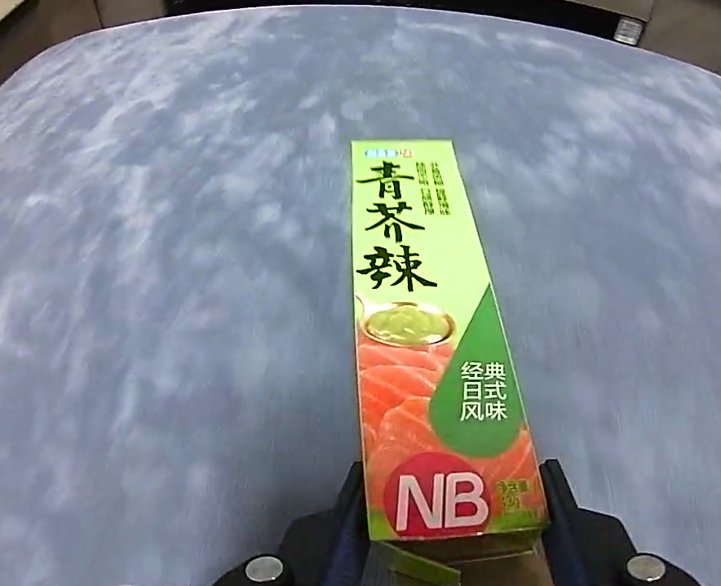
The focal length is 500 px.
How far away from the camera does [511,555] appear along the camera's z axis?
0.101 meters

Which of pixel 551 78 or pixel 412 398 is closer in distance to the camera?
pixel 412 398

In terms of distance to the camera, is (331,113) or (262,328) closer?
(262,328)

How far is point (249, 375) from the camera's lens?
16.6cm

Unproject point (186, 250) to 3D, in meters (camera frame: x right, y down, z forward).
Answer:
(-0.073, -0.019, 0.200)

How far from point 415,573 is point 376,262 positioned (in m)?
0.081

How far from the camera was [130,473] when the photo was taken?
14.9 cm

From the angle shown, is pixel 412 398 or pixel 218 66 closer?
pixel 412 398

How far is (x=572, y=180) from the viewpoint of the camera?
0.211 meters

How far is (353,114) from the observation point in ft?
0.795

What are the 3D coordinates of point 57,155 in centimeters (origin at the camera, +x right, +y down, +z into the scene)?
(-18.4, -8.4, 25.4)

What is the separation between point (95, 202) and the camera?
22.4 centimetres

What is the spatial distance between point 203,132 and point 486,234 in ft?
0.508

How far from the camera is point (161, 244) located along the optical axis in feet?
0.666

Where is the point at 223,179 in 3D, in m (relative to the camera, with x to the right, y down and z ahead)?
(-0.064, -0.052, 0.222)

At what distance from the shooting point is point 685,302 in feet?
0.563

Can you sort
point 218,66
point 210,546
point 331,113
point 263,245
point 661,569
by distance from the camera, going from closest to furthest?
point 661,569
point 210,546
point 263,245
point 331,113
point 218,66

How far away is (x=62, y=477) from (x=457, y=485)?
142 mm

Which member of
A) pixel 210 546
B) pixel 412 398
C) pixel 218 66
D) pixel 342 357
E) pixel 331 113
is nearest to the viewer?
pixel 412 398

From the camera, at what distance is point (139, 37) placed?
331mm

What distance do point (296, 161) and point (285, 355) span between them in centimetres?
9.8

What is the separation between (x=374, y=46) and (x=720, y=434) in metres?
0.276

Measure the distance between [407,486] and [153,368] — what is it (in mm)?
114
